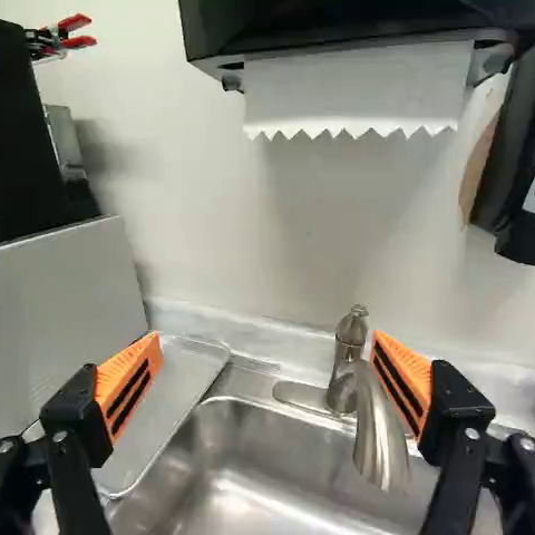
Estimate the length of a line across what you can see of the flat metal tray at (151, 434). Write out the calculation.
Real size: about 30.5 cm
Edge pixels: (122, 496), (198, 340)
Apparent size = sqrt((198 - 122)^2 + (496 - 340)^2) = 174 px
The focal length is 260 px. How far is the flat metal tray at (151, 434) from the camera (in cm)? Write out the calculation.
Depth = focal length * real size / apparent size = 260 * 30.5 / 174 = 45.6 cm
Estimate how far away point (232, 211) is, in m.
0.506
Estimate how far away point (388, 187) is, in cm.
40.4
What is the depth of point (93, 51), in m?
0.467
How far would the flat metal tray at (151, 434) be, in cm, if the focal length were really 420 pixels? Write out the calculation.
Depth = focal length * real size / apparent size = 420 * 30.5 / 174 = 73.6 cm
